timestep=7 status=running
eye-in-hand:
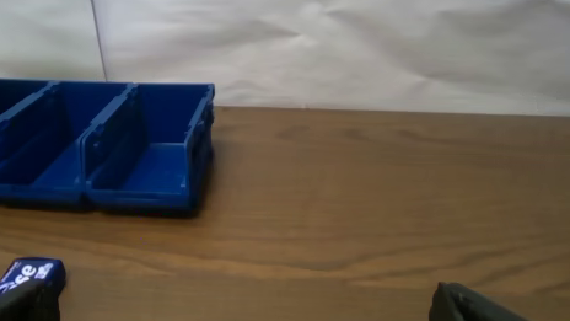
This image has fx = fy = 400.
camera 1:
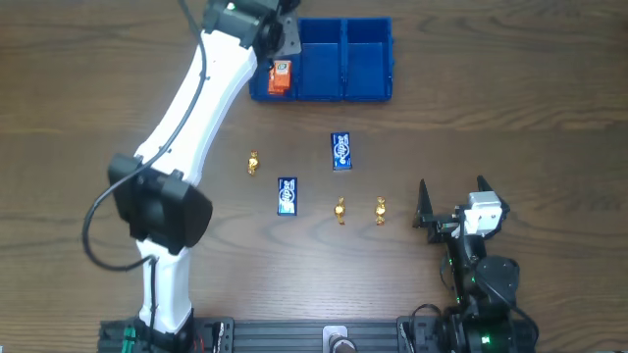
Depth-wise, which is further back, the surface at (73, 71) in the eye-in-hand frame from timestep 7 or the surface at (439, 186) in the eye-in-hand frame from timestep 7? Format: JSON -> {"estimate": "surface at (73, 71) in the eye-in-hand frame from timestep 7"}
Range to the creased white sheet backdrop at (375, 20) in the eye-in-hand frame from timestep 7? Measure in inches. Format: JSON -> {"estimate_in": 22}
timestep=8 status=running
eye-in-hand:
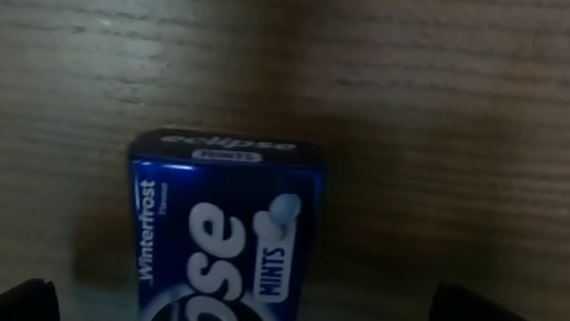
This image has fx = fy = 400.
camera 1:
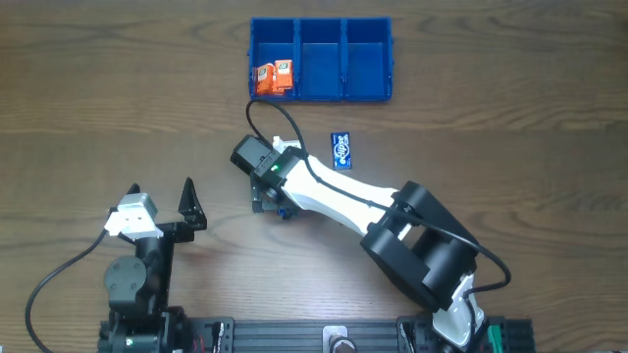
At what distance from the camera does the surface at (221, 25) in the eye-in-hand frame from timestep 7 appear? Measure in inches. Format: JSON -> {"estimate_in": 21}
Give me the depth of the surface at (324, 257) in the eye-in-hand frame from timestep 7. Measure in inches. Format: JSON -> {"estimate_in": 14}
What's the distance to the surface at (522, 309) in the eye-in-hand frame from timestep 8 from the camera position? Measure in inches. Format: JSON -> {"estimate_in": 4}
